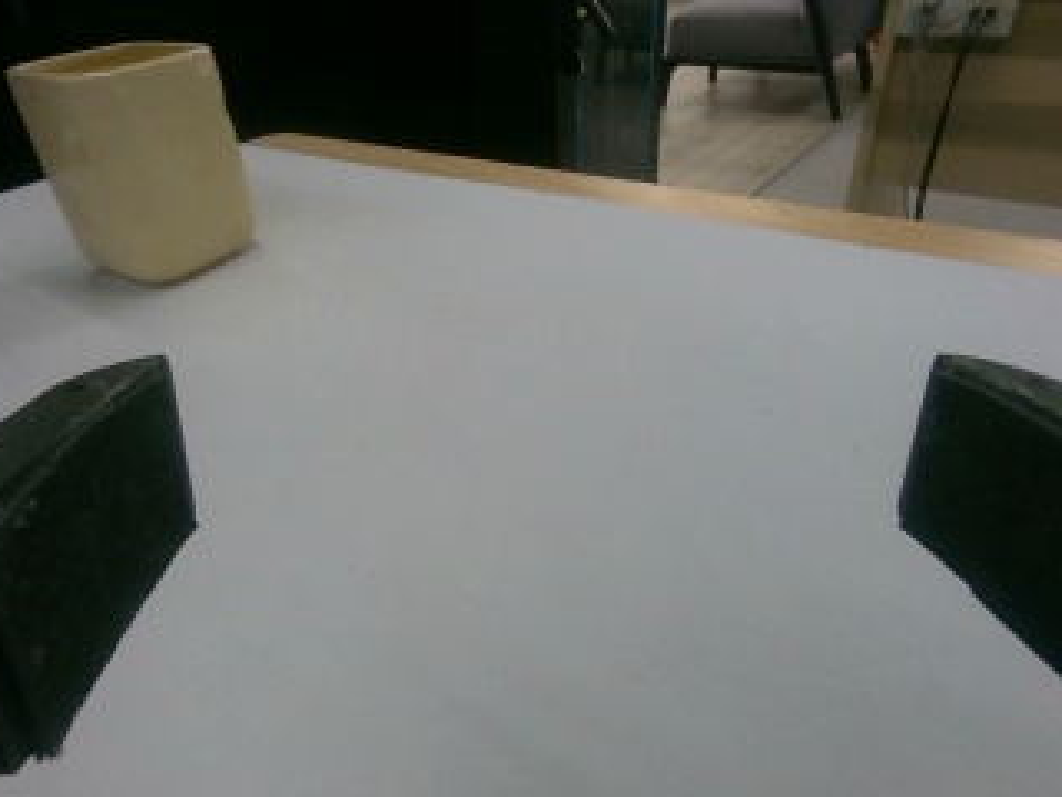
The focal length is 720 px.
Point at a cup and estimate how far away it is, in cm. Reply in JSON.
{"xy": [121, 104], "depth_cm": 34.4}
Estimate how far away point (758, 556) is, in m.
0.209
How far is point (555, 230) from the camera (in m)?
0.428
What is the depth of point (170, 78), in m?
0.358
